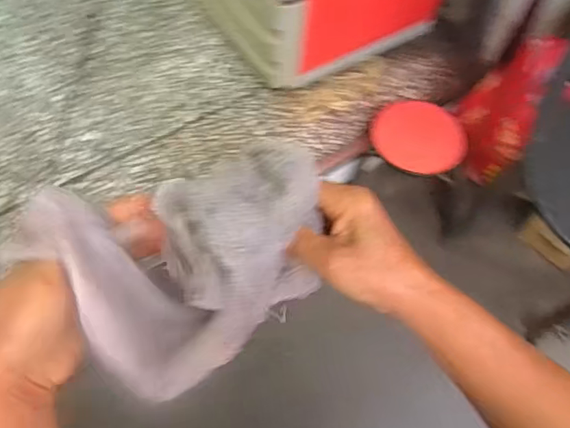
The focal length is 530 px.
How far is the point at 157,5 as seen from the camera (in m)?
1.404

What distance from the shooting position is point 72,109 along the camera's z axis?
130.0 centimetres

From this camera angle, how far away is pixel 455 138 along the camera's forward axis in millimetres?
1161

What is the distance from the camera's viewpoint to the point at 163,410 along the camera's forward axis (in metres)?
1.084

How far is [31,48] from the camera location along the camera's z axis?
1.332 metres

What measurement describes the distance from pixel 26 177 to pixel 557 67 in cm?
114.6

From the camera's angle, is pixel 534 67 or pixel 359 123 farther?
pixel 359 123

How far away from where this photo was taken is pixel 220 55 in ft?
4.438

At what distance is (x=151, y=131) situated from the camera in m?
1.279

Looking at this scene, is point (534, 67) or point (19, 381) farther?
point (534, 67)

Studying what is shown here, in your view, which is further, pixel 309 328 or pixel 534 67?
pixel 309 328

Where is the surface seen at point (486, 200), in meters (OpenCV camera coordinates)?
(0.481, -0.032, 1.266)

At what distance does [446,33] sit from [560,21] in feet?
0.817

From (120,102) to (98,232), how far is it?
1076mm

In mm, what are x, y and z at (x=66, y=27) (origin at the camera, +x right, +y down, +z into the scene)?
(-571, -487, 1360)

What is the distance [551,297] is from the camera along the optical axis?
1.257 m

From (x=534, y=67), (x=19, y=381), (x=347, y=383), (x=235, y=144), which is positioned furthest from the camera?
(x=235, y=144)

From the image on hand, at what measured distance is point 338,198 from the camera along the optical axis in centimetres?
35.7

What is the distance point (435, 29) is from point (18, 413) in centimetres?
128.3

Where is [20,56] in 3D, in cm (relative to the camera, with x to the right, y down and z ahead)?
(-67.3, -40.0, 132.3)

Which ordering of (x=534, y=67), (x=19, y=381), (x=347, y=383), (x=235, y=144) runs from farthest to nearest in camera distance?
(x=235, y=144), (x=347, y=383), (x=534, y=67), (x=19, y=381)

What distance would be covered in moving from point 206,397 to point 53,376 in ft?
2.893

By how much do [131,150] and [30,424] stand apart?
3.410ft
